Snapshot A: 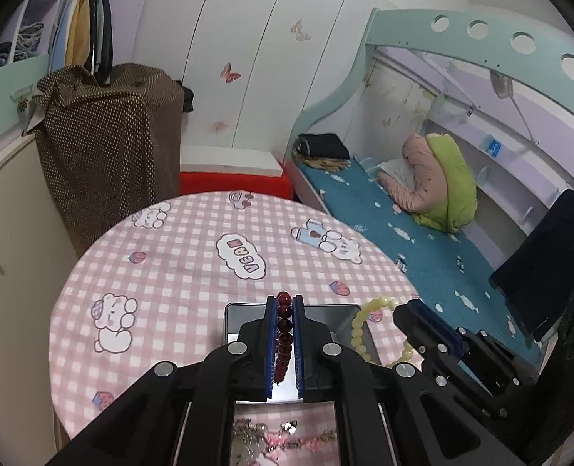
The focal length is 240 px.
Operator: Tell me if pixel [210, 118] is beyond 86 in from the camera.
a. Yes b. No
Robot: b. No
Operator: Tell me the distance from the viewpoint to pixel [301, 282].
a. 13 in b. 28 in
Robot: a. 13 in
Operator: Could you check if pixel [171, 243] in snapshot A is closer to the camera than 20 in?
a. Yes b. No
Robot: a. Yes
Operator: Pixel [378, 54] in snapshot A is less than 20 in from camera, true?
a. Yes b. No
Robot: b. No
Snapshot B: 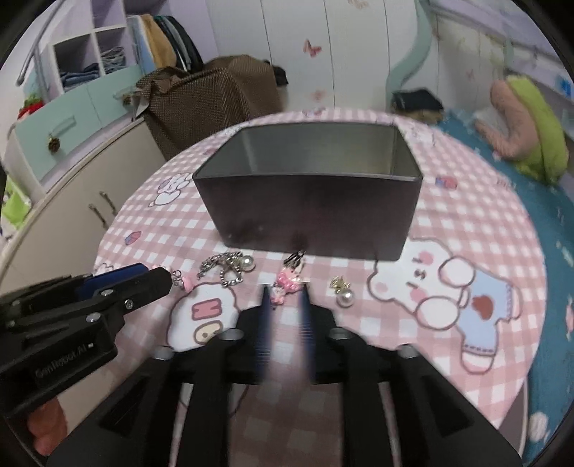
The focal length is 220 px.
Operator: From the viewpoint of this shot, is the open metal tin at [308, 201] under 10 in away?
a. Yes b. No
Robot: a. Yes
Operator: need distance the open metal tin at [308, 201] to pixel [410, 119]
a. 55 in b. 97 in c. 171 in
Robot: a. 55 in
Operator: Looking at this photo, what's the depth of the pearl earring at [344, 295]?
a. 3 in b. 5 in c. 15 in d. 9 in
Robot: b. 5 in
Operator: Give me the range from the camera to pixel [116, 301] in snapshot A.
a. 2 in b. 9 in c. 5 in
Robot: b. 9 in
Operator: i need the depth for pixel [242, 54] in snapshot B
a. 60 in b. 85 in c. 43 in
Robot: c. 43 in
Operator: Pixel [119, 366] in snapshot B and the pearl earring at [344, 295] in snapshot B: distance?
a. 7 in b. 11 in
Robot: a. 7 in
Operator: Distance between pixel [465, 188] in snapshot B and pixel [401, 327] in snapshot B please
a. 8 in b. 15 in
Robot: a. 8 in
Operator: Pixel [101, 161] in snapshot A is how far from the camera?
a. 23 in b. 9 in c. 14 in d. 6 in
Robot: a. 23 in
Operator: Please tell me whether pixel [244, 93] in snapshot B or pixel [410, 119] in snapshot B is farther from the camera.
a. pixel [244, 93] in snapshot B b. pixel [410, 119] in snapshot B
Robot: b. pixel [410, 119] in snapshot B
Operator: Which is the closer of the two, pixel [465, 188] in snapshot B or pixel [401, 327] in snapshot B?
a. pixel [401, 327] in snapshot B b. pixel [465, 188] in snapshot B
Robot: a. pixel [401, 327] in snapshot B
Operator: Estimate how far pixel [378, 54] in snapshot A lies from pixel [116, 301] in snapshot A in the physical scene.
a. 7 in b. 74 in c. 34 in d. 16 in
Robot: b. 74 in
